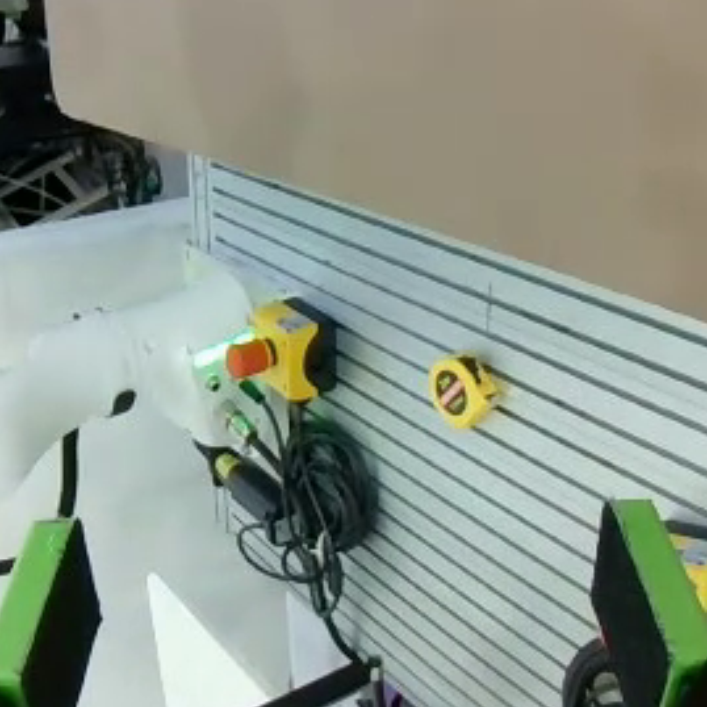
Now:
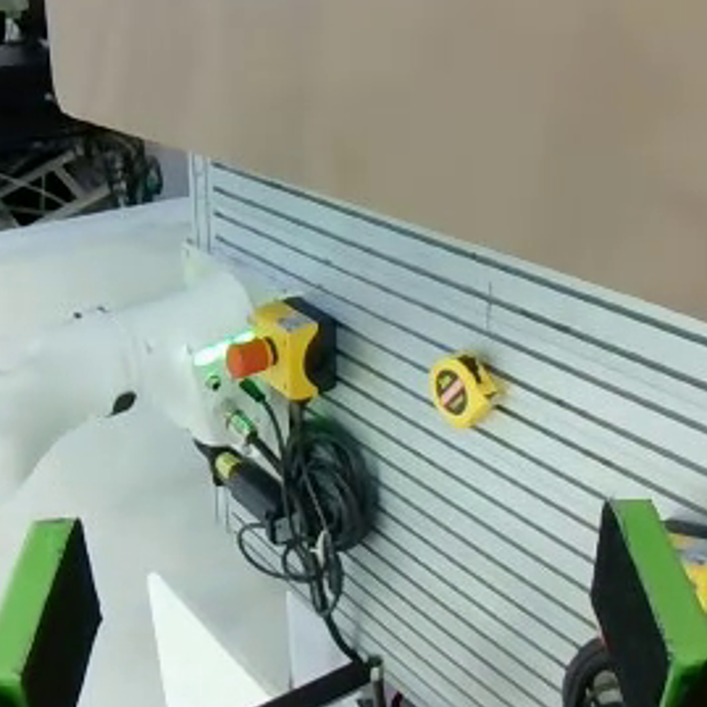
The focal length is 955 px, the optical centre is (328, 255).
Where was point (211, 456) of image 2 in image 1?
[211, 456]
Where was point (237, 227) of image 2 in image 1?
[236, 228]
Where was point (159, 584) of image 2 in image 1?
[158, 585]
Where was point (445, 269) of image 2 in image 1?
[444, 270]
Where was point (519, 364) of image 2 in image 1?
[518, 364]
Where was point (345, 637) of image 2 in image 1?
[345, 638]
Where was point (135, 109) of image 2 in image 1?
[133, 109]
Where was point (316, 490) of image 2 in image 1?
[316, 491]
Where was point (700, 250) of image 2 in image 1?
[699, 252]
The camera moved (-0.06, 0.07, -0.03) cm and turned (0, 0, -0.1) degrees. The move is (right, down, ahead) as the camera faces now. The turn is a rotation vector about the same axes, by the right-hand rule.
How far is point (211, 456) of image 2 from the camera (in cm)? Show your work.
Same point in image 1: (211, 456)
Lens distortion: small
Corrected for the turn = (211, 456) rotated by (0, 0, 0.1) degrees = (211, 456)
Disparity in x = 211 - 211 = 0 px, too small to triangulate
Depth: about 122.3 cm
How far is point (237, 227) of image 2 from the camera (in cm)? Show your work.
Same point in image 1: (236, 228)
Lens distortion: small
Corrected for the turn = (236, 228) rotated by (0, 0, 0.1) degrees = (236, 228)
Disparity in x = 236 - 237 = -1 px, too small to triangulate
Depth: about 108.2 cm
